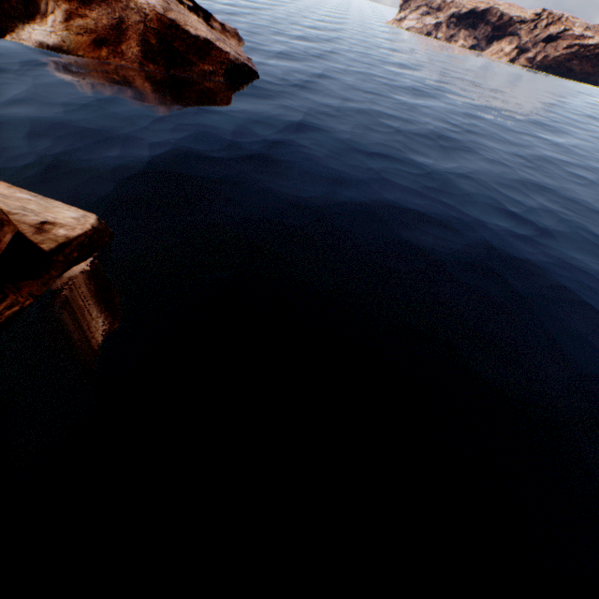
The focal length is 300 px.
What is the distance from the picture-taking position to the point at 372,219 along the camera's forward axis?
1681 centimetres

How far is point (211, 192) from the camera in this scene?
51.1 ft

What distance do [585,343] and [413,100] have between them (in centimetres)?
3796

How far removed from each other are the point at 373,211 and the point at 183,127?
45.9 feet

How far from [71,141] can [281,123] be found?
14.7 metres

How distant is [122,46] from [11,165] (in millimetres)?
20134

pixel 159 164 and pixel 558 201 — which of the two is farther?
pixel 558 201

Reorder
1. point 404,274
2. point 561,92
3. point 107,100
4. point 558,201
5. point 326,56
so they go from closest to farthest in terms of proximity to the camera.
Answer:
point 404,274
point 107,100
point 558,201
point 326,56
point 561,92

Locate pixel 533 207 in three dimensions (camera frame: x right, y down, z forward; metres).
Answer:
(17.48, -6.90, 22.42)

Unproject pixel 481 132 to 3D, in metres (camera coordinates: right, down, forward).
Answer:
(21.06, -19.33, 34.66)

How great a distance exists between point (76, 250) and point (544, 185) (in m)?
34.0

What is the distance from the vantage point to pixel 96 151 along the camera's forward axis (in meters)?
16.1

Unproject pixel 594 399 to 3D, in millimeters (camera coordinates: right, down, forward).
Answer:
(10976, 3705, 11133)

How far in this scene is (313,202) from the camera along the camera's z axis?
16.8 metres

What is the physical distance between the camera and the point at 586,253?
1909 cm

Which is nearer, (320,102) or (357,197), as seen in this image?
(357,197)

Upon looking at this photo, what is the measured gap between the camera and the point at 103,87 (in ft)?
72.8

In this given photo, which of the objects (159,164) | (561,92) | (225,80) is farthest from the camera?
(561,92)

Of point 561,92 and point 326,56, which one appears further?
point 561,92

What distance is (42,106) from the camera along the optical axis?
18.4 metres

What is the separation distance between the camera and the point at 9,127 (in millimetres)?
16031

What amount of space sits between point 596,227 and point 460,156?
11778 mm

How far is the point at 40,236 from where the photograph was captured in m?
7.87
